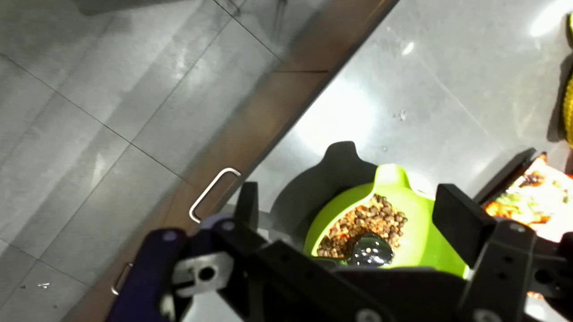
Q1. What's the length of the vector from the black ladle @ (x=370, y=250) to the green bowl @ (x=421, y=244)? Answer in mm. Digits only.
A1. 81

